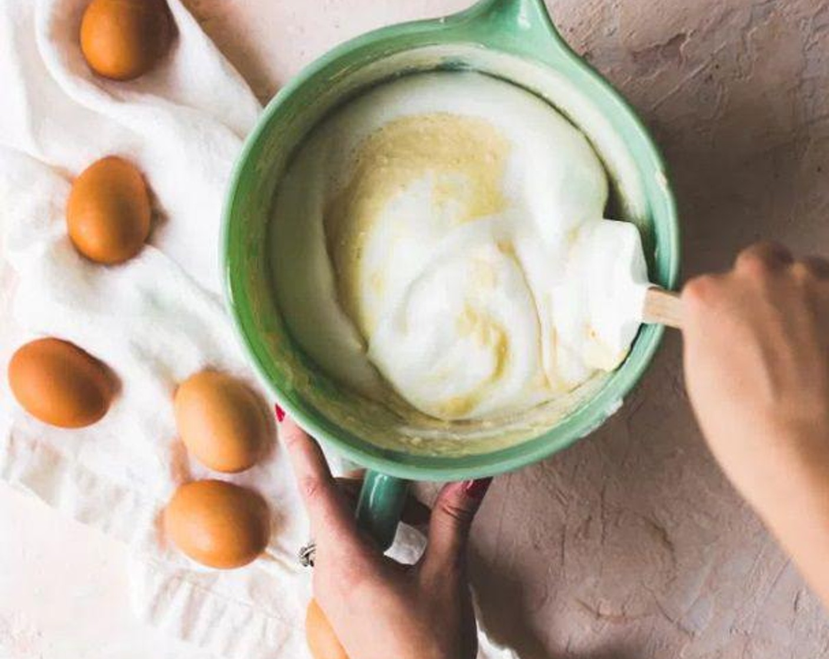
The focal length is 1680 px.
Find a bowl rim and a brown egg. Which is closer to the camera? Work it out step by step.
Bowl rim: pixel (531, 444), depth: about 77.8 cm
Brown egg: pixel (109, 211), depth: about 86.8 cm
Compare the depths: 77.8 < 86.8
Closer to the camera: bowl rim
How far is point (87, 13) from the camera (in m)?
0.874
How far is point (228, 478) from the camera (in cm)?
91.7
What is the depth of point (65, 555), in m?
0.946
